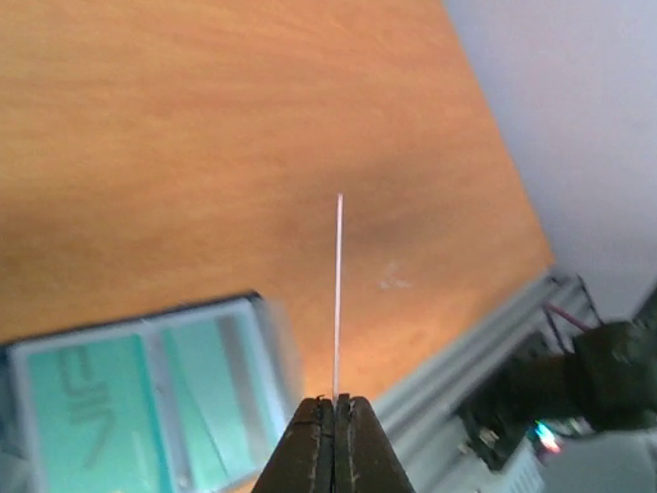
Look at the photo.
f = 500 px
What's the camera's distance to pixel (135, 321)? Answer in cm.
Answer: about 26.3cm
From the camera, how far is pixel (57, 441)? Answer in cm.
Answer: about 21.4cm
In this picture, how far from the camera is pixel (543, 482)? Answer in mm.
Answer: about 480mm
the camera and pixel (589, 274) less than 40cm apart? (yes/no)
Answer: no
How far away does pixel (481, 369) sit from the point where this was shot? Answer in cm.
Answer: about 48.0cm
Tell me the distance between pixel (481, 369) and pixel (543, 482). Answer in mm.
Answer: about 125mm
